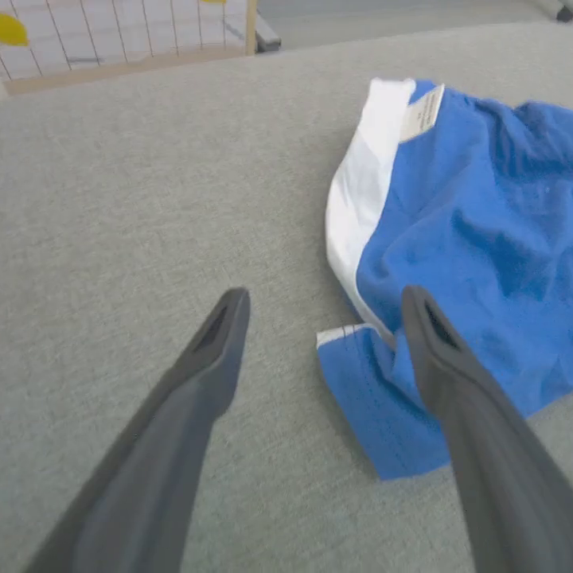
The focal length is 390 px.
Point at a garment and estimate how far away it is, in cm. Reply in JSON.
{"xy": [517, 239], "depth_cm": 17.5}
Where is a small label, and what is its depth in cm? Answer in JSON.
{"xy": [422, 112], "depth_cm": 21.3}
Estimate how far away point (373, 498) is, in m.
0.165
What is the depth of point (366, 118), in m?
0.210
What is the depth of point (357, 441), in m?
0.174
